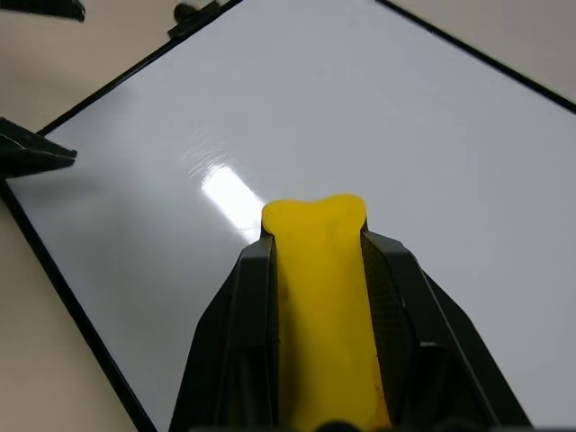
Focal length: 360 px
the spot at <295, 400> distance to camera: 0.081 meters
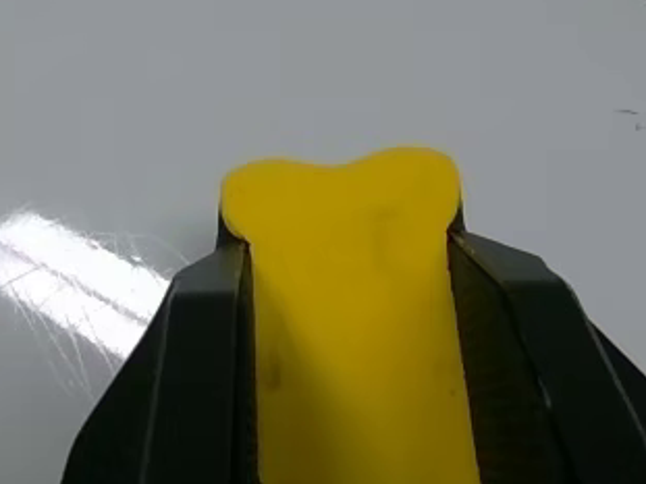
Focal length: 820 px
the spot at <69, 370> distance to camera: 0.131 meters
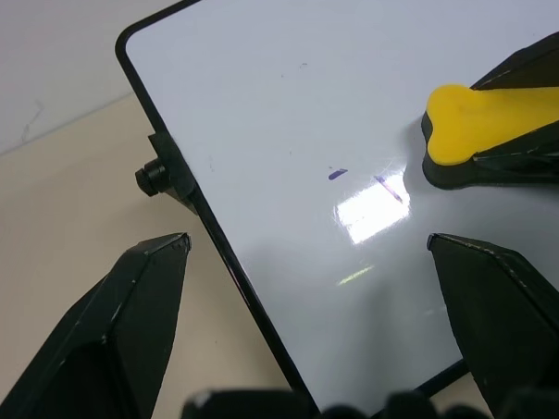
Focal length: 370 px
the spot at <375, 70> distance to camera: 0.158 meters
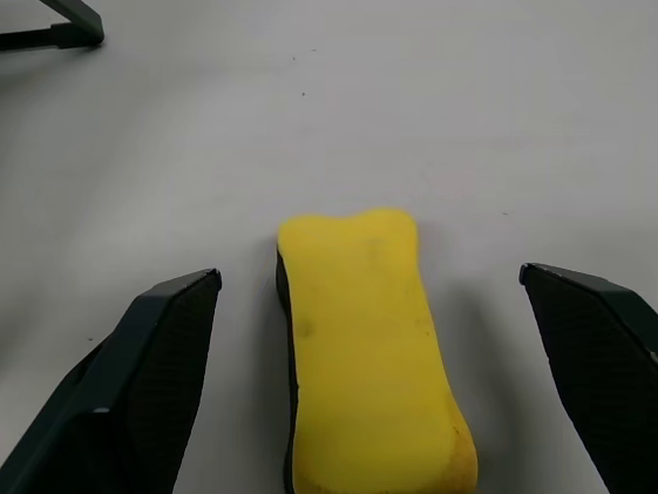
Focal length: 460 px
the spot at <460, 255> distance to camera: 0.125 meters
